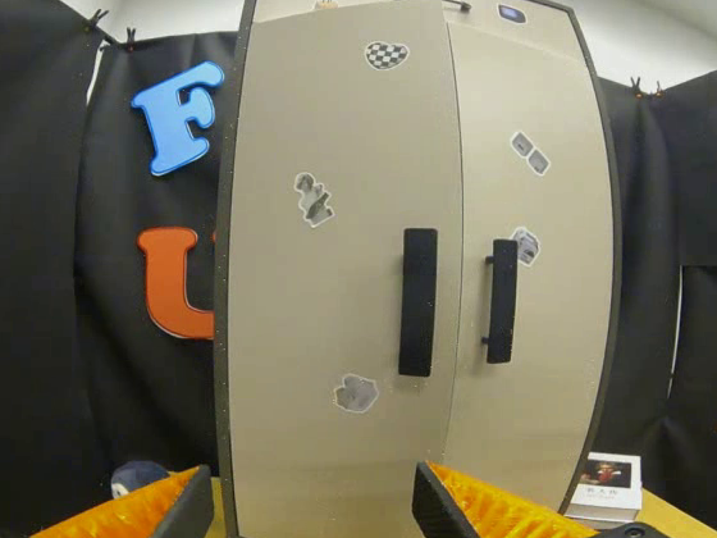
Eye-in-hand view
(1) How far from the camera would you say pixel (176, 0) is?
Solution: Close to 108.8 centimeters.
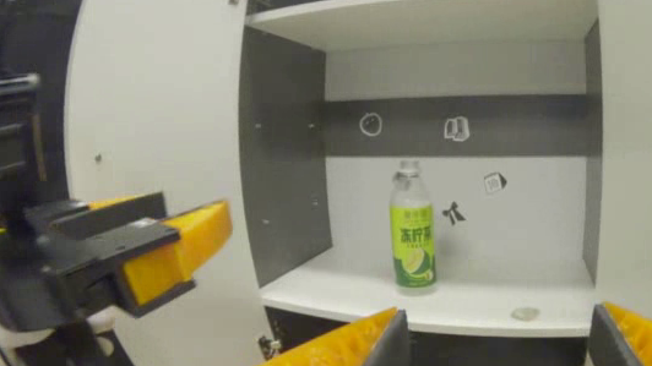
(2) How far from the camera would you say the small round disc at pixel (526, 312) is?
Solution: Close to 38.2 centimeters.
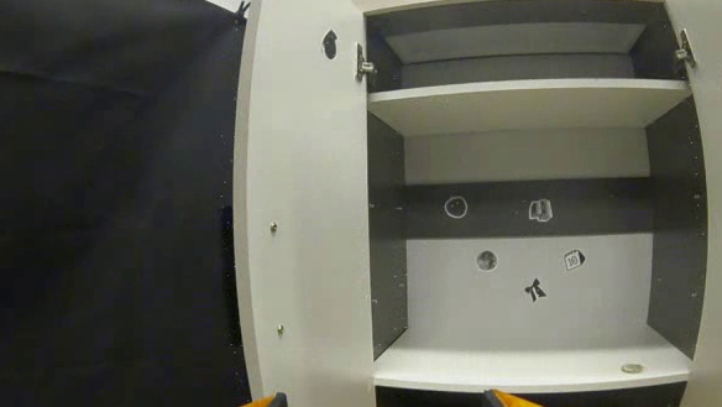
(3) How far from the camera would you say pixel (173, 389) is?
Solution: Close to 87.6 centimeters.
